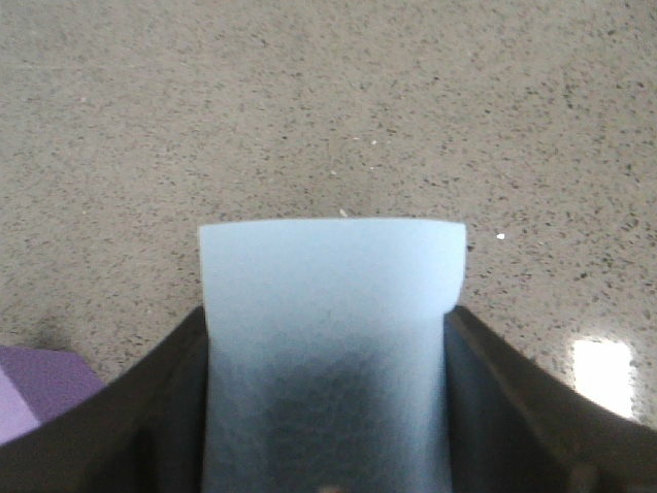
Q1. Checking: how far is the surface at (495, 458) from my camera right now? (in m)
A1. I'd say 0.084 m.

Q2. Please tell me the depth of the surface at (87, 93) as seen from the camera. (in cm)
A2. 32.5 cm or so.

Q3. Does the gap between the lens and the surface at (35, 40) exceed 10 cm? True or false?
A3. true

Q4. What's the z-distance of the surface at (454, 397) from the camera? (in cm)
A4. Close to 10.3 cm.

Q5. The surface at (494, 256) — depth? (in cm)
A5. Estimated at 24.2 cm.

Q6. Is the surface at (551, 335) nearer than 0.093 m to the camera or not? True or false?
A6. false

